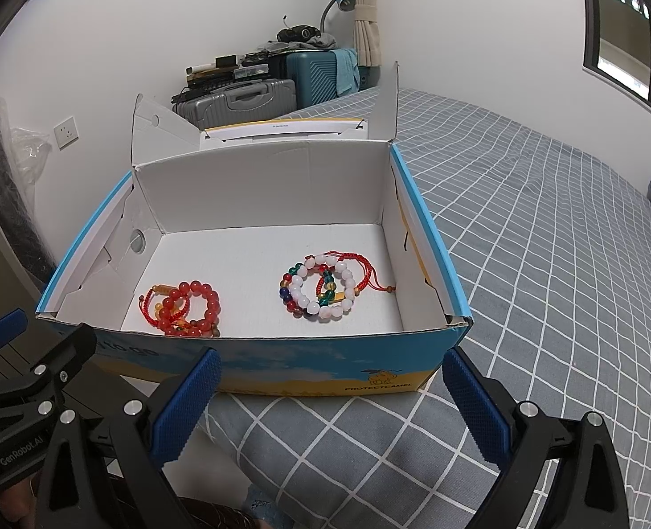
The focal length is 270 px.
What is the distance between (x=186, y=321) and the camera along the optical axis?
10.22 inches

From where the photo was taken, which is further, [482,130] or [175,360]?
[482,130]

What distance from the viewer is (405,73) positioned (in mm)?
1066

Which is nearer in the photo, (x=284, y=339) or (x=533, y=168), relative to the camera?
(x=284, y=339)

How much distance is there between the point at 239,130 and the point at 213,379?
1.710 ft

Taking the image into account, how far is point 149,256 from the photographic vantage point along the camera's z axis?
1.091 ft

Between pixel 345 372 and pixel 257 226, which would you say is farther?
pixel 257 226

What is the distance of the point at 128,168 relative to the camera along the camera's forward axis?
81.6 cm

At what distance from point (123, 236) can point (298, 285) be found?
0.768 ft

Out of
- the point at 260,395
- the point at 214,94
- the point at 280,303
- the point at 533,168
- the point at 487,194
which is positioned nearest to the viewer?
the point at 260,395

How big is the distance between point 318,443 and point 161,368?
13.3 centimetres

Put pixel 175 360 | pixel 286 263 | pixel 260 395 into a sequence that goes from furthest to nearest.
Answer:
pixel 286 263
pixel 260 395
pixel 175 360

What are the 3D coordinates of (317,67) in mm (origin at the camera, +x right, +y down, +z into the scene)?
(-41, -818, 930)

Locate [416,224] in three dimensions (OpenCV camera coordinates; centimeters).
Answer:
(7.0, -3.1, 20.3)

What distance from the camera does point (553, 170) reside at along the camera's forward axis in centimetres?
62.5

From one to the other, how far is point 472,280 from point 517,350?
10.2 centimetres

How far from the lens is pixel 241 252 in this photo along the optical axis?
1.099ft

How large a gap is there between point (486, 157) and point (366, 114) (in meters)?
0.45

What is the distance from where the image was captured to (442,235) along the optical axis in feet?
1.18

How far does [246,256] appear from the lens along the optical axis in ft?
1.08

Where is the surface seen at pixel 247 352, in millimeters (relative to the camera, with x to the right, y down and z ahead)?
(-43, 47, 140)

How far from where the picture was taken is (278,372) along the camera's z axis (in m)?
0.17

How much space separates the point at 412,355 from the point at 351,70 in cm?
131.2
